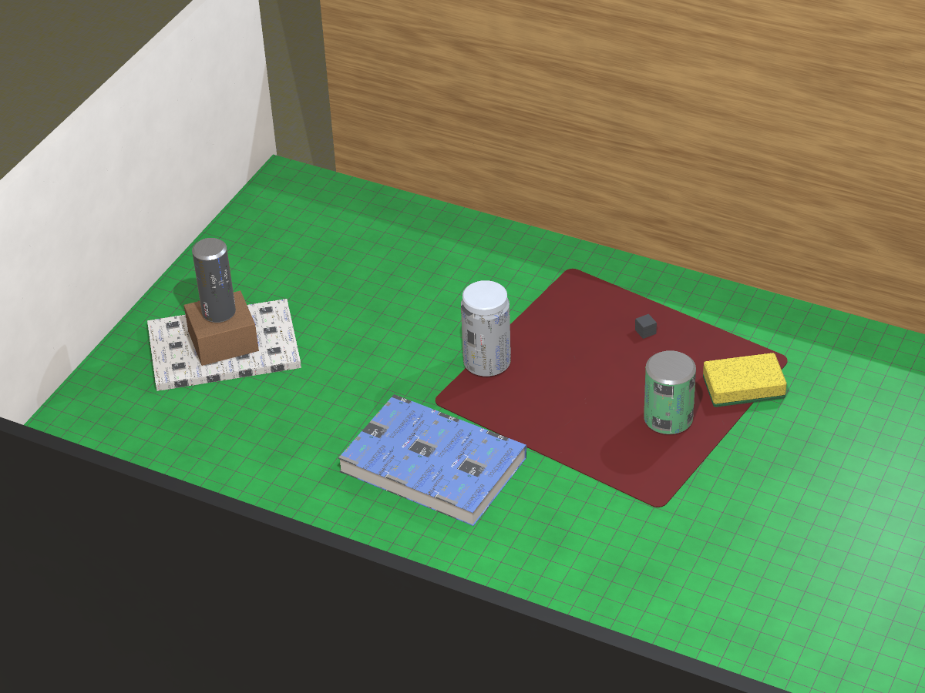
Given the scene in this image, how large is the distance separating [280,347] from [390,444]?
0.30 m

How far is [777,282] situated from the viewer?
3.54 m

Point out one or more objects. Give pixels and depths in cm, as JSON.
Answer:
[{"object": "jar", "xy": [486, 328], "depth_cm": 303.5}, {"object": "sponge", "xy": [744, 379], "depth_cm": 303.8}]

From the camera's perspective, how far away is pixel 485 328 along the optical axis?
9.959 feet

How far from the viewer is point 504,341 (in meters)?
3.07

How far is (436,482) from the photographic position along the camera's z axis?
2.91 metres

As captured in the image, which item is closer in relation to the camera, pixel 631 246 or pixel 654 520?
pixel 654 520

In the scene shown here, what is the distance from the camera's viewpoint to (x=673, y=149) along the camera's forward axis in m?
3.46

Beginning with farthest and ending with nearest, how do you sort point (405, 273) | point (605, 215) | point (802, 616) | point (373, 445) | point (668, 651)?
point (605, 215) → point (405, 273) → point (373, 445) → point (802, 616) → point (668, 651)

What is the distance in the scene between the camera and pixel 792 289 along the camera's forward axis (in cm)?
353.4

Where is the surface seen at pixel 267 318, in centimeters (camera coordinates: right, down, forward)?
(-31.3, -4.5, 321.2)

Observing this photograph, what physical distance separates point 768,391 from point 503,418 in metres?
0.41

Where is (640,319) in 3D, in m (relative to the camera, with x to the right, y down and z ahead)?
(0.282, -0.043, 3.161)

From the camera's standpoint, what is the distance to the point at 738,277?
11.725 ft

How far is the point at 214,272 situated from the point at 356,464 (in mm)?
380

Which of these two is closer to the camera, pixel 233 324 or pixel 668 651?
pixel 668 651

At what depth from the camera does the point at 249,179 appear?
3513 mm

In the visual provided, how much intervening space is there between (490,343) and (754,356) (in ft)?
1.34
